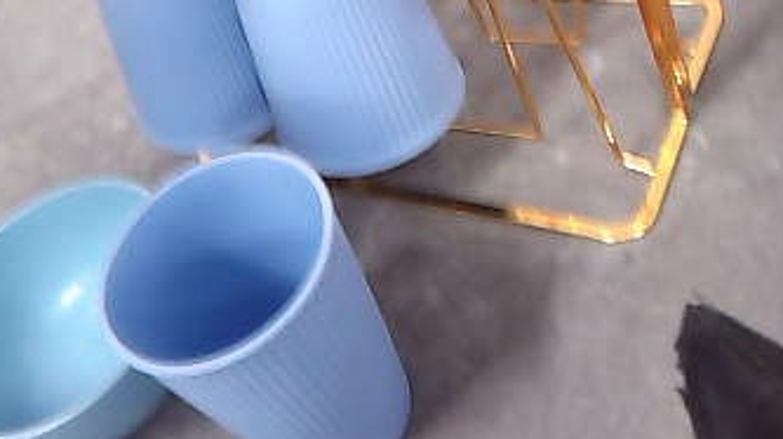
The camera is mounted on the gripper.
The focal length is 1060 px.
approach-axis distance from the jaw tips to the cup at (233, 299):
22cm
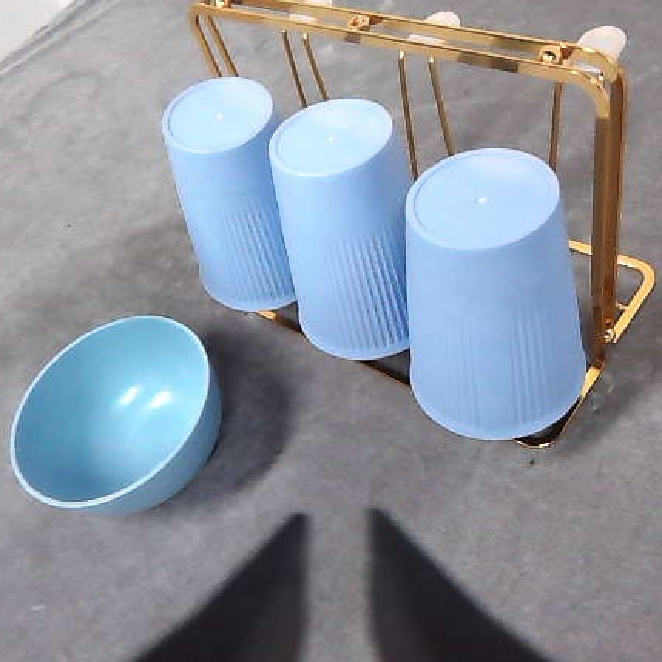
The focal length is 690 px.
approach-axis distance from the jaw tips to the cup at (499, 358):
16cm
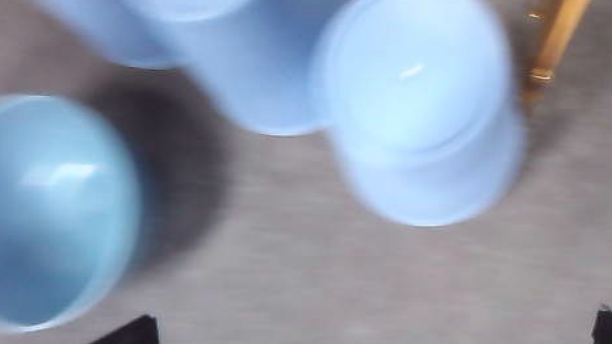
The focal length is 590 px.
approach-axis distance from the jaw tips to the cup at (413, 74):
7cm
